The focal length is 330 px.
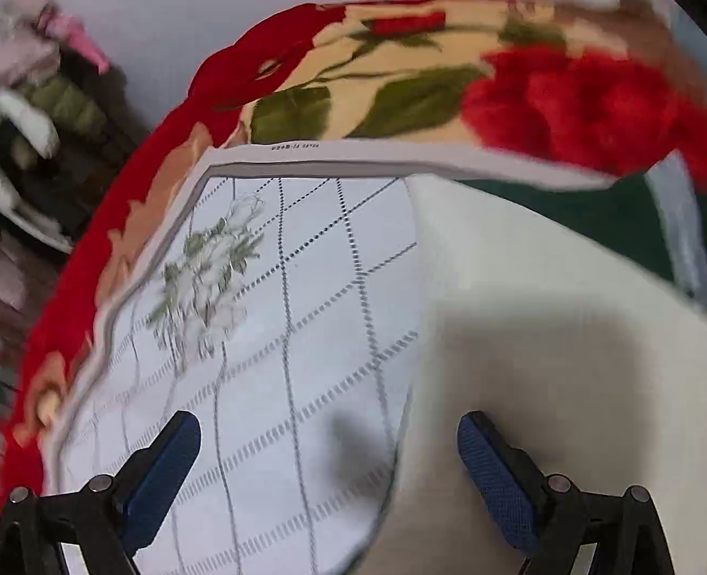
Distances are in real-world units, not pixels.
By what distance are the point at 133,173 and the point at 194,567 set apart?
57.2 centimetres

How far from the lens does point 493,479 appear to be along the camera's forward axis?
79 mm

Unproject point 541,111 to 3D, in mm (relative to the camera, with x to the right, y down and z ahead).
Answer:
(200, -189, 268)

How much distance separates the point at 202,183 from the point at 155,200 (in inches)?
3.42

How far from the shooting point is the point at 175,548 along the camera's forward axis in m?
0.163

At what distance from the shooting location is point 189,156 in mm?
406

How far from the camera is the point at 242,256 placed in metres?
0.277

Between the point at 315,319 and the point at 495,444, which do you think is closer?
the point at 495,444

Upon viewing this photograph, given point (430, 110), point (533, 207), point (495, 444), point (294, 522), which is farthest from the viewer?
point (430, 110)

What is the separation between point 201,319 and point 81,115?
3.949ft

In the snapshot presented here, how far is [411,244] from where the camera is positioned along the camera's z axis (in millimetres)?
231

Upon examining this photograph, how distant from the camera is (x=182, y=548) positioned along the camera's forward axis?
16.3 centimetres

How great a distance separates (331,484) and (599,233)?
0.255m

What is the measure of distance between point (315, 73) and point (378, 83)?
158 millimetres

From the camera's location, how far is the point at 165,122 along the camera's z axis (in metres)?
0.517

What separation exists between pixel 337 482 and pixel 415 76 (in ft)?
1.391

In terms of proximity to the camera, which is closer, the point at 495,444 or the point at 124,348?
the point at 495,444

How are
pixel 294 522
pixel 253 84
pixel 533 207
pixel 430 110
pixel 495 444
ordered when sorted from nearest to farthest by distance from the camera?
pixel 495 444
pixel 294 522
pixel 533 207
pixel 430 110
pixel 253 84

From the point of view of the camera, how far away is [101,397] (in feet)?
0.827

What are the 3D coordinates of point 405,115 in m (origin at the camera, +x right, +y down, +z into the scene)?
(0.057, -0.184, 0.315)

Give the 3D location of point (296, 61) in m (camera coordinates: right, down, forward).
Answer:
(-0.095, -0.422, 0.495)

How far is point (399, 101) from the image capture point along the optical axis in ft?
1.071

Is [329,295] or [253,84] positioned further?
[253,84]
